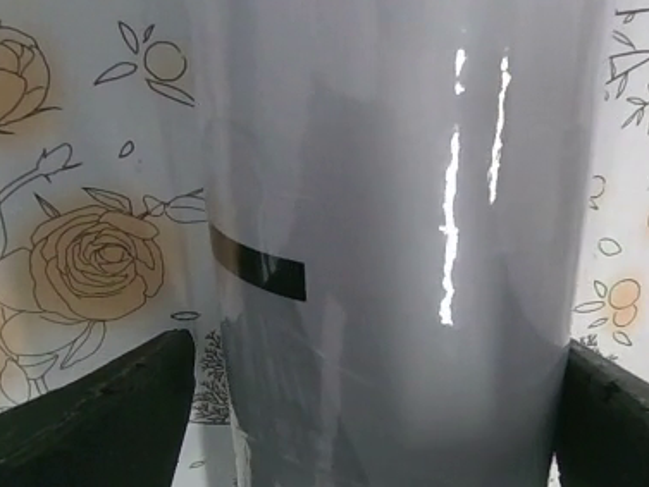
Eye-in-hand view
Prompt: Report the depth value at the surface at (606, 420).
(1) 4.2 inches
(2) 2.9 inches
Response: 1

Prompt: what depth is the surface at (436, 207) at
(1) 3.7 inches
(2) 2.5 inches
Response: 1

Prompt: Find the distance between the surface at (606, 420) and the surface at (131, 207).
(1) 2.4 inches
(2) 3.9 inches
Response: 2

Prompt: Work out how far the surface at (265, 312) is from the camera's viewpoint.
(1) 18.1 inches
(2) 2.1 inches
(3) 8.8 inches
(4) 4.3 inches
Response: 4

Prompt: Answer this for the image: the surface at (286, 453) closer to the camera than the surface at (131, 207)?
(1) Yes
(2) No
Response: 1

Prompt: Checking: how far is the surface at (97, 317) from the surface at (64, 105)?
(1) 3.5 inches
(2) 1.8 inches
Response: 2

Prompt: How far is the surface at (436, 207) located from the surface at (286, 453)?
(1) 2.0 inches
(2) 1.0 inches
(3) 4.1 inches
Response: 1

